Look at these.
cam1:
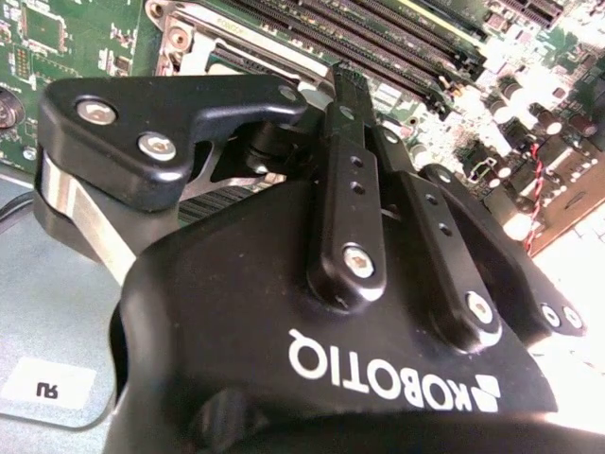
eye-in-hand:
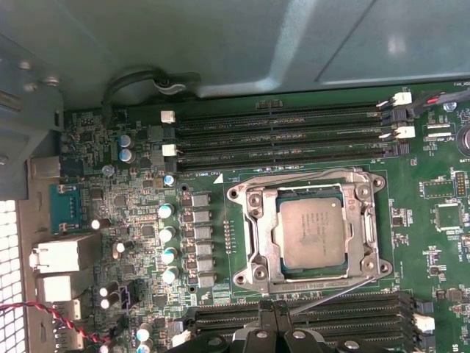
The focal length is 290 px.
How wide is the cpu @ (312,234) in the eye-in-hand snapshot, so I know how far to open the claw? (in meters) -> 0.043
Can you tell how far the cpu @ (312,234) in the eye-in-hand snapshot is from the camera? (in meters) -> 0.180
